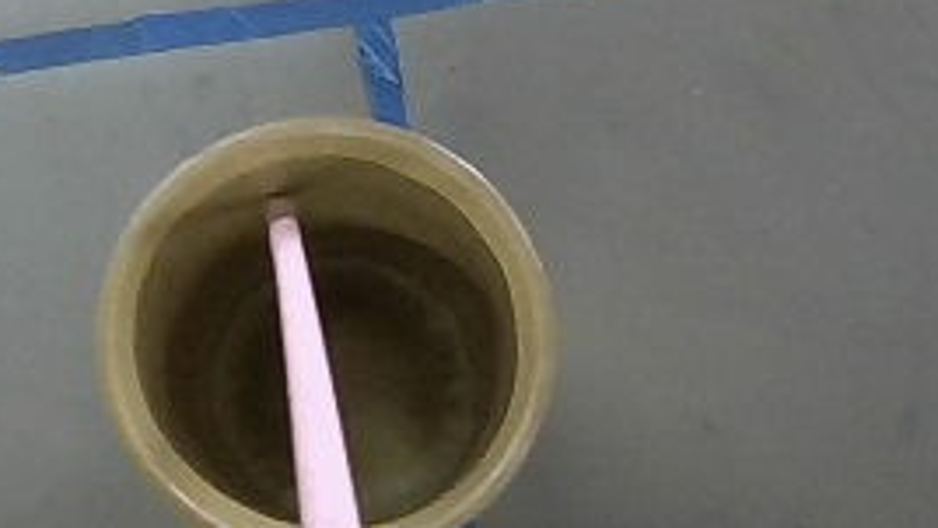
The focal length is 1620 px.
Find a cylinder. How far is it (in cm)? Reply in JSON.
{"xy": [435, 309], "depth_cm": 39.8}
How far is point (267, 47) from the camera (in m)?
0.437
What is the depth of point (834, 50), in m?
0.421
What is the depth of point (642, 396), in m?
0.407
